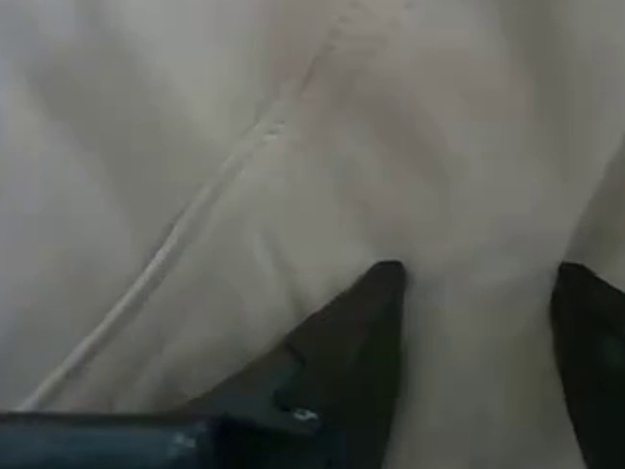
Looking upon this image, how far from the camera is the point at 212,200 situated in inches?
4.83

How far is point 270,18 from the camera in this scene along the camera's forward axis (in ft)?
0.393

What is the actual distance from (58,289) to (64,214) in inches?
0.57

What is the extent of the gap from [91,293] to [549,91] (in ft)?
0.312

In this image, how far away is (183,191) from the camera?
124 millimetres

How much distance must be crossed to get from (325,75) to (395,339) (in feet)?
0.170

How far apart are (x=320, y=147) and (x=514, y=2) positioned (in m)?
0.045

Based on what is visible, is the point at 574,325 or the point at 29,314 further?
the point at 29,314

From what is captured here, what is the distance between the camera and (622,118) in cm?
10.3

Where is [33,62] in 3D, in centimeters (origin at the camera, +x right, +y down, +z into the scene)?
(-5.5, -3.5, 13.2)

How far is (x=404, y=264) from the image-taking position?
0.112 m

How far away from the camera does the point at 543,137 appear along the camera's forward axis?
10.6 cm

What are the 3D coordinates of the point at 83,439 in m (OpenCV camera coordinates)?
(-0.013, 0.012, 0.039)

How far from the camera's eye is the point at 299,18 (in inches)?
4.66

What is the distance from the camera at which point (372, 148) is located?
0.115 meters

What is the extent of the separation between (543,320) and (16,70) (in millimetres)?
114

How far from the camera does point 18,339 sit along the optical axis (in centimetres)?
13.3

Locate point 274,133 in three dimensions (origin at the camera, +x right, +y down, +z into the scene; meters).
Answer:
(-0.007, -0.019, 0.120)
